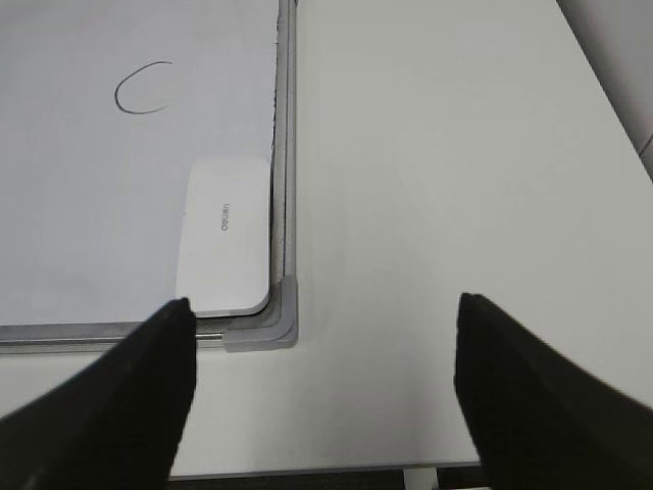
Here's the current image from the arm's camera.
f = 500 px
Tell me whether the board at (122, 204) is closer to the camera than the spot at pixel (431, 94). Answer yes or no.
Yes
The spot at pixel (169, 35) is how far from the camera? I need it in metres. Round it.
Around 0.52 metres.
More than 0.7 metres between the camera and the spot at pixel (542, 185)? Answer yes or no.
No
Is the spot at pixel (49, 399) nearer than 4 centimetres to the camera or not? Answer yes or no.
No
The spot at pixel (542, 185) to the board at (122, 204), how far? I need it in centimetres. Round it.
Somewhere around 34 centimetres.
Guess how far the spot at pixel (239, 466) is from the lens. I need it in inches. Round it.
It's about 12 inches away.
